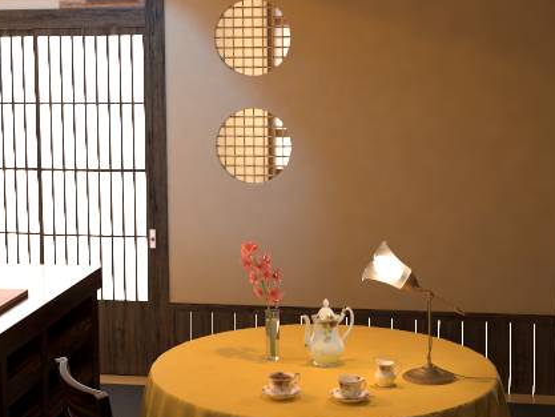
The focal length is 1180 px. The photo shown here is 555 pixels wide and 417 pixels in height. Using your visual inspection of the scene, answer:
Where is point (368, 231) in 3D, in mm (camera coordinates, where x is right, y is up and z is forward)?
(492, -122, 6488)

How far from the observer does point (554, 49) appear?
20.3 feet

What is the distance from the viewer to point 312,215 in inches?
257

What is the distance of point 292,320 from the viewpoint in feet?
21.7

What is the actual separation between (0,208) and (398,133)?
3699 millimetres

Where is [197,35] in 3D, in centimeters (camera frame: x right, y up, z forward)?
(-44, 95, 647)

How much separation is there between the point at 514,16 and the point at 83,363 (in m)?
2.92

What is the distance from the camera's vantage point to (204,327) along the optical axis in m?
6.70

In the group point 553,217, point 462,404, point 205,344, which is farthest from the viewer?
point 553,217

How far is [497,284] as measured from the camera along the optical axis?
6.42 metres

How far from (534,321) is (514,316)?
107mm

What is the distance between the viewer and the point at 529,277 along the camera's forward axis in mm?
6394

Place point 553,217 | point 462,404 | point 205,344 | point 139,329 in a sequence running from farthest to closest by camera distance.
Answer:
point 139,329 → point 553,217 → point 205,344 → point 462,404

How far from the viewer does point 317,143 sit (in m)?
6.46

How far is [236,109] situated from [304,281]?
102 centimetres

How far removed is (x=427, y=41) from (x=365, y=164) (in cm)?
74

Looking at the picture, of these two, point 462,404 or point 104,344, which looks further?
point 104,344

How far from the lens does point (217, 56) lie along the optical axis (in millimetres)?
6465

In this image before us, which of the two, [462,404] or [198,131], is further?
[198,131]

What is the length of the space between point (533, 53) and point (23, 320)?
3.28 meters

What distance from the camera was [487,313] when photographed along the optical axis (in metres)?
6.45

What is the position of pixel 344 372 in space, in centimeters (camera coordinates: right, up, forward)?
(25, -61, 446)

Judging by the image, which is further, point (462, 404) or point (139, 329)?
point (139, 329)
